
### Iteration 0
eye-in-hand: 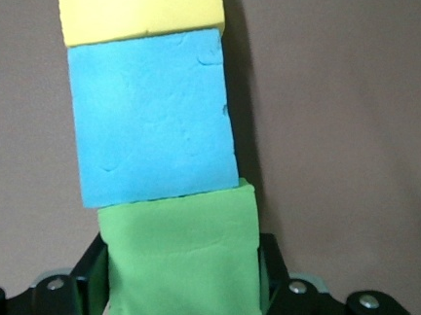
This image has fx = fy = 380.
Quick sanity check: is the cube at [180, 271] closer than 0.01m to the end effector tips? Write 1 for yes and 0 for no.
0

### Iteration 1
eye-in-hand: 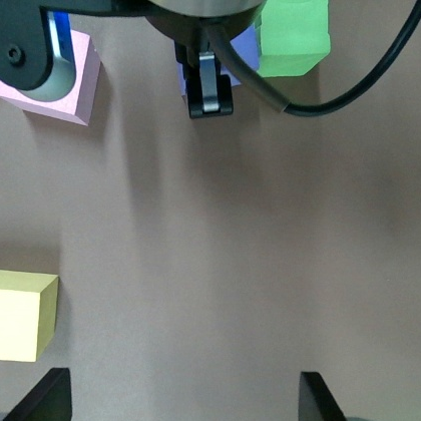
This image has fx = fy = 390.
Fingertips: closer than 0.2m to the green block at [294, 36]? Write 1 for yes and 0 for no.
0

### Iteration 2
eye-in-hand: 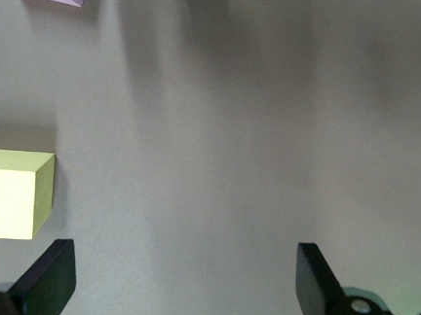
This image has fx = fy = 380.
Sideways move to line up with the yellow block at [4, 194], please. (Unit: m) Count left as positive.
0.158

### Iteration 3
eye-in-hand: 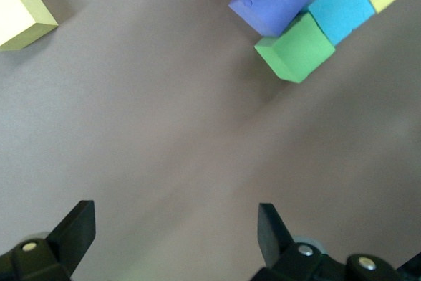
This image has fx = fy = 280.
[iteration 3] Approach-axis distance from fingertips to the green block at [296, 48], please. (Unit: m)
0.177
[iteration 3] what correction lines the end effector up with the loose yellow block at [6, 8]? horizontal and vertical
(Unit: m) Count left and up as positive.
[0.187, 0.159]
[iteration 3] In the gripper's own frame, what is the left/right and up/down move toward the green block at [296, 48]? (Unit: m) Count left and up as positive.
[-0.131, 0.122]
